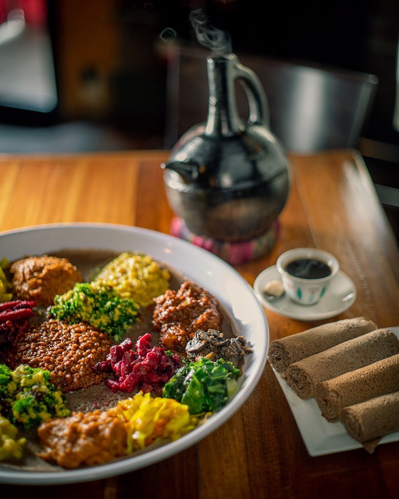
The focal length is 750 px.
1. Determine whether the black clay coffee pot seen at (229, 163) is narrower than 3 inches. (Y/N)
N.
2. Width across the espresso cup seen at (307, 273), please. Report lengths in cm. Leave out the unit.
6.7
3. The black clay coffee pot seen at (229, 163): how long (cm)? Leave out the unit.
21.8
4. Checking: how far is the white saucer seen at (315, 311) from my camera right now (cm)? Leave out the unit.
84.3
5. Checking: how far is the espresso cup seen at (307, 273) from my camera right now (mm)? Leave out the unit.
854
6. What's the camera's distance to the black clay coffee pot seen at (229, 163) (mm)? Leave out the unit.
860
